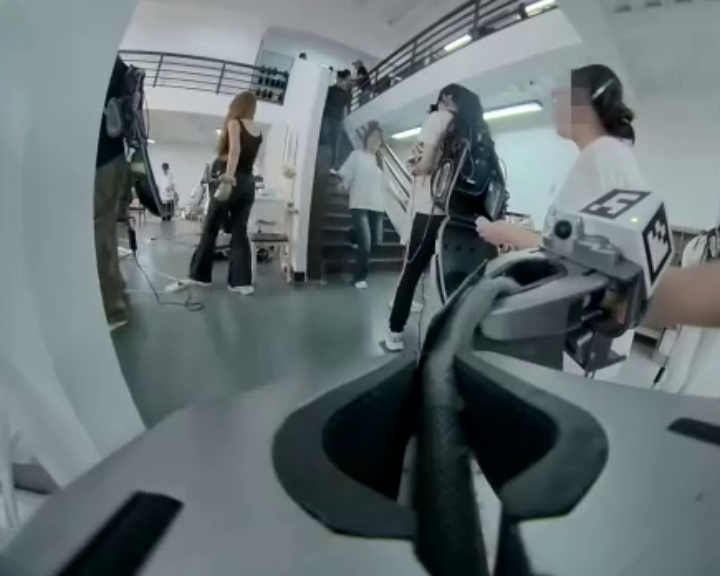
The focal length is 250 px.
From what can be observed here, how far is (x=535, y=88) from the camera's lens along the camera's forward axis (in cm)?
192.1

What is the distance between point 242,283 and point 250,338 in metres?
0.740

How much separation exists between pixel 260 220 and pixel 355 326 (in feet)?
5.224

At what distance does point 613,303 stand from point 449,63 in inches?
135.17

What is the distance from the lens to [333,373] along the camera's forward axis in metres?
1.333

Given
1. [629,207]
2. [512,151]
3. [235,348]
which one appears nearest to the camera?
[629,207]

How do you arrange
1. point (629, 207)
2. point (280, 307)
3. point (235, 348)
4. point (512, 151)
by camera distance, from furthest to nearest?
point (512, 151) > point (280, 307) > point (235, 348) > point (629, 207)

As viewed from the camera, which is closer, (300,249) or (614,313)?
(614,313)

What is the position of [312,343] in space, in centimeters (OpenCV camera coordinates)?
(-29.4, 33.8, 158.7)

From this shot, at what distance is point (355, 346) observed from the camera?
5.146ft

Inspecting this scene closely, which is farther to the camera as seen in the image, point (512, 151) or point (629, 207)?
point (512, 151)

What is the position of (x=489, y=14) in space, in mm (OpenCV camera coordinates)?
(1313, -3208, 1556)

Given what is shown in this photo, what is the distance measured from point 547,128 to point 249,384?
12.999 feet

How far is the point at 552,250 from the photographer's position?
18.3cm

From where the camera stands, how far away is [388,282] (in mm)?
2734

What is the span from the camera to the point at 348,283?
8.525 ft

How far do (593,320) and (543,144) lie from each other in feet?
11.719

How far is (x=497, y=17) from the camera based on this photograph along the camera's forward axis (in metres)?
1.527

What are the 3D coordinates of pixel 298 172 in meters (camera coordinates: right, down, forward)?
(-0.638, -1.084, 2.308)

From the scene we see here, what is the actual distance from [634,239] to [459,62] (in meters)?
3.263

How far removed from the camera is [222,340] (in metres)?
1.536

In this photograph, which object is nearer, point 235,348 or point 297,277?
point 235,348

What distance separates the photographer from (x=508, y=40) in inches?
52.51
